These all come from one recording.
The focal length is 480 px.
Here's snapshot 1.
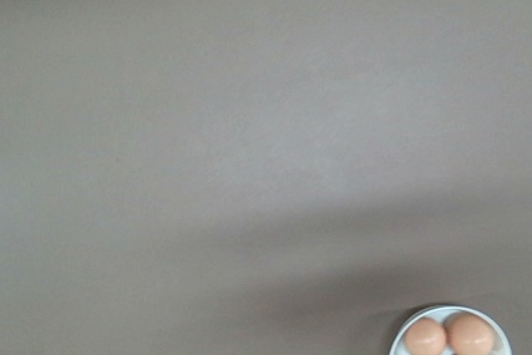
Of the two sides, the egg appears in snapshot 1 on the right.
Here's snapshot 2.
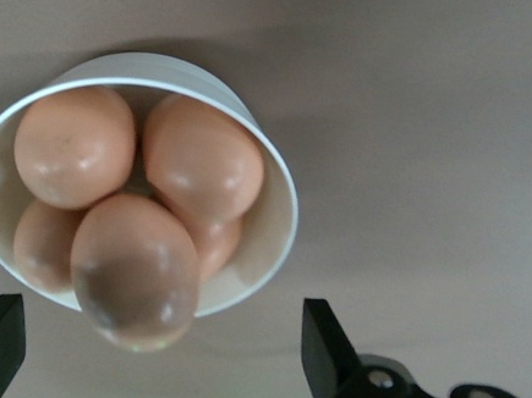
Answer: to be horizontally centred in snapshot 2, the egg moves right.
